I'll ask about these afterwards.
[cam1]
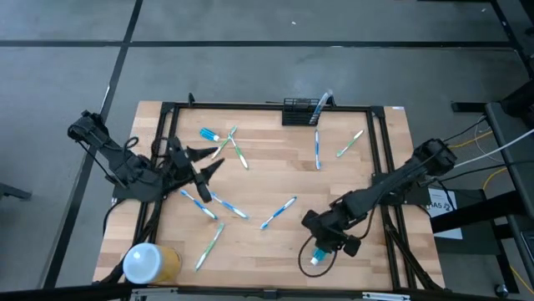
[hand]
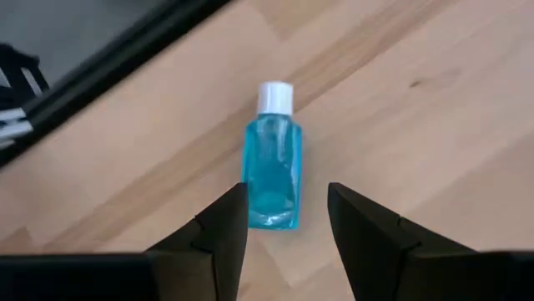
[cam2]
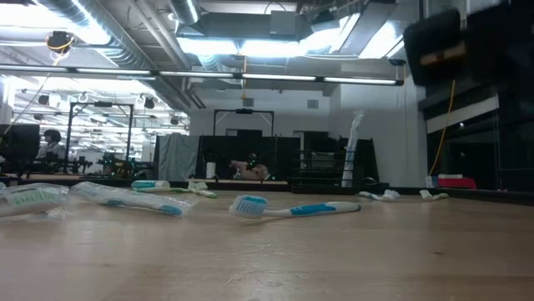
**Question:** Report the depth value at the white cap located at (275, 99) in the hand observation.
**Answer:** 16.8 cm

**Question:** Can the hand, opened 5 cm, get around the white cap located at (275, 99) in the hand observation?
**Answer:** yes

